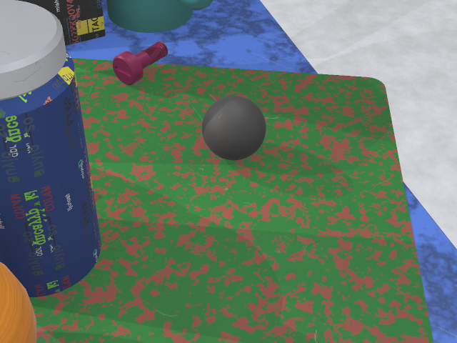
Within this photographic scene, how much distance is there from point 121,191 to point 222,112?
0.077 meters

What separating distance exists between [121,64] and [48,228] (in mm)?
192

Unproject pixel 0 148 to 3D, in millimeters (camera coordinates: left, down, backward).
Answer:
(90, -9, -257)

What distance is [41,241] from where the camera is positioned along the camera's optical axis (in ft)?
0.976

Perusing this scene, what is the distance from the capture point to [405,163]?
4.420ft

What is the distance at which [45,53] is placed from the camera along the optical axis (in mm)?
249

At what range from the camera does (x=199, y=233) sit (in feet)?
1.195

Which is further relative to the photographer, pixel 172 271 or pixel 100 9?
pixel 100 9

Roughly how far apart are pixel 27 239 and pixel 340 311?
15.6 cm

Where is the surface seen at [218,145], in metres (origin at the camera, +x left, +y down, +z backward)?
(0.006, -0.016, -0.390)

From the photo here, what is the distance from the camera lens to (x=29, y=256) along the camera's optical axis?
30.1 centimetres

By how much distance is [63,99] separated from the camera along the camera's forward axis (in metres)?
0.264

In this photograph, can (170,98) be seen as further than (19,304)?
Yes

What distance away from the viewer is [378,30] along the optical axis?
1750 millimetres

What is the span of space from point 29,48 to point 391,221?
226 mm

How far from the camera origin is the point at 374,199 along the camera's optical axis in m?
0.389

